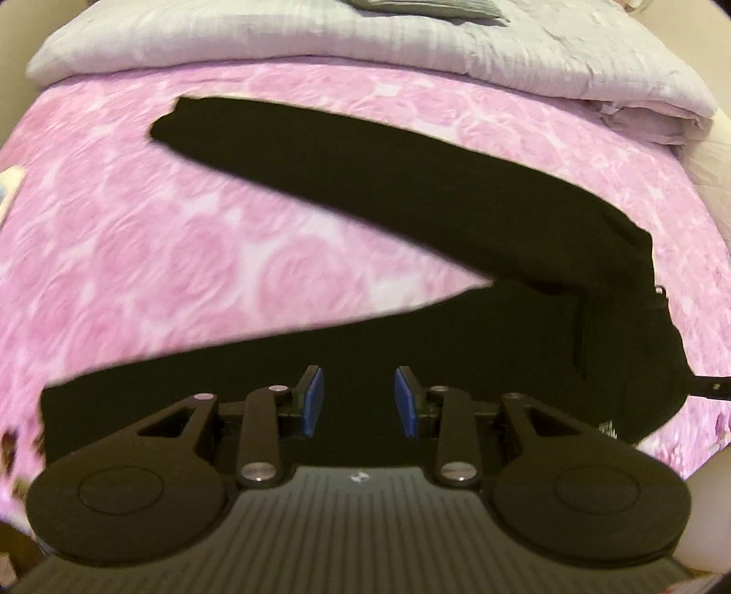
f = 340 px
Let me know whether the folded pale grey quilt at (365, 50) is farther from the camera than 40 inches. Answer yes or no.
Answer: no
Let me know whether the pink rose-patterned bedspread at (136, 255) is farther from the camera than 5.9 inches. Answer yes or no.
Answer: yes
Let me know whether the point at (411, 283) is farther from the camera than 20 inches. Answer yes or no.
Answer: no
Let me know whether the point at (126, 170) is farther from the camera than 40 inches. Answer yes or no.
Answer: no
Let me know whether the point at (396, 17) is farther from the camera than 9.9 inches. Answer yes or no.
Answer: yes
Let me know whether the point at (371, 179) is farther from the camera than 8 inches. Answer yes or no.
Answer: yes
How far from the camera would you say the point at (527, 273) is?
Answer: 16.1 inches
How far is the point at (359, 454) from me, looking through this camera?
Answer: 11.9 inches
